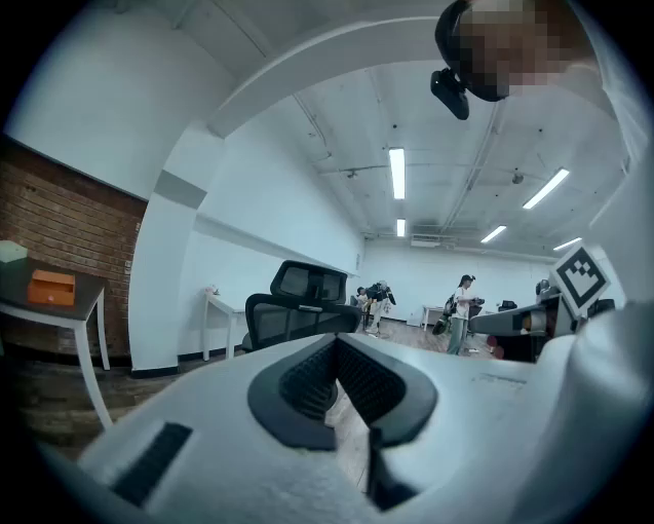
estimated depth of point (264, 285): 2.097 m
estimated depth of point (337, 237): 3.805 m
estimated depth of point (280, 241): 2.158 m
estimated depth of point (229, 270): 1.618 m
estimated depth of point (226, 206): 1.399 m
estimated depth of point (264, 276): 2.090 m
